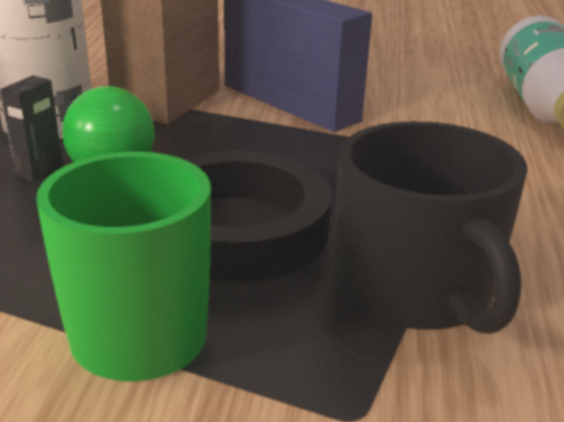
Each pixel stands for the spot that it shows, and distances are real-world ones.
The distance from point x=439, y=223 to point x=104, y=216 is 6 inches.
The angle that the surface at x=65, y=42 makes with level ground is 90°.
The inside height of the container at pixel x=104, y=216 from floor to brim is 3 inches.
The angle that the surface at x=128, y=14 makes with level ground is 90°.
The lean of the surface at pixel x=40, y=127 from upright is 0°.
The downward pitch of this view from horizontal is 30°.
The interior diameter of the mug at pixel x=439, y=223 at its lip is 3 inches.
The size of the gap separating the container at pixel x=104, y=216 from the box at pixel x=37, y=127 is 6 inches.
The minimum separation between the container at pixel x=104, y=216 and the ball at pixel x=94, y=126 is 4 inches.
